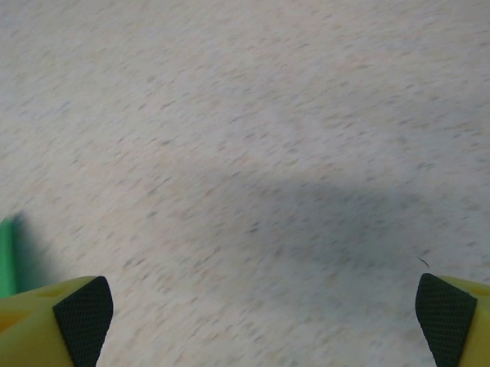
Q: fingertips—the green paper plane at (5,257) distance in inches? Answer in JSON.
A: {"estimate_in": 7.9}
